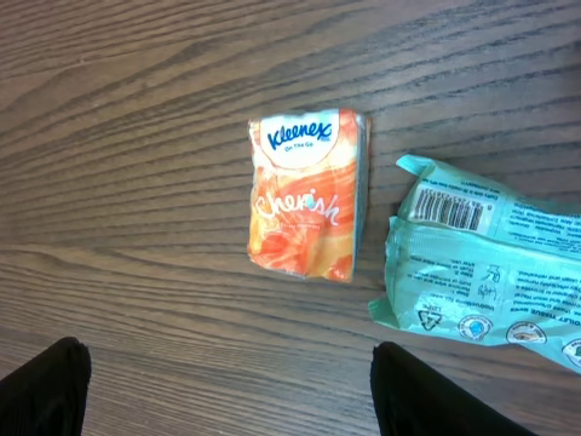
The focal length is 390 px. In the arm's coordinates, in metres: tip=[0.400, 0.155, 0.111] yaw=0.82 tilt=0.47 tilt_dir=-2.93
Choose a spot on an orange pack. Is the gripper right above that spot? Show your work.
Orange pack: at (305, 199)
Spot straight below the gripper: (317, 261)
Offset right in the picture ≈ -0.007 m
Offset up in the picture ≈ 0.028 m
Picture right, in the arm's axes = (cos(yaw), sin(yaw)) = (cos(0.82), sin(0.82)) = (0.682, 0.731)
Picture up, in the arm's axes = (-sin(yaw), cos(yaw)) = (-0.731, 0.682)
Move = offset right · picture right + offset up · picture up = -0.007 · (0.682, 0.731) + 0.028 · (-0.731, 0.682) = (-0.025, 0.014) m
New position = tip + move = (0.400, 0.155) + (-0.025, 0.014) = (0.375, 0.169) m
Length of the move = √((-0.025)² + 0.014²) = 0.029 m
Lined up (within 0.02 m)? 0.029 ≥ 0.02, so no
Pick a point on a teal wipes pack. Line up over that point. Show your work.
Teal wipes pack: at (515, 285)
Spot straight below the gripper: (317, 261)
Offset right in the picture ≈ 0.076 m
Offset up in the picture ≈ -0.001 m
Picture right, in the arm's axes = (cos(yaw), sin(yaw)) = (cos(0.82), sin(0.82)) = (0.682, 0.731)
Picture up, in the arm's axes = (-sin(yaw), cos(yaw)) = (-0.731, 0.682)
Move = offset right · picture right + offset up · picture up = 0.076 · (0.682, 0.731) + (-0.001) · (-0.731, 0.682) = (0.053, 0.055) m
New position = tip + move = (0.400, 0.155) + (0.053, 0.055) = (0.453, 0.210) m
Length of the move = √(0.053² + 0.055²) = 0.076 m
Lined up to begin with (within 0.02 m)? 0.076 ≥ 0.02, so no
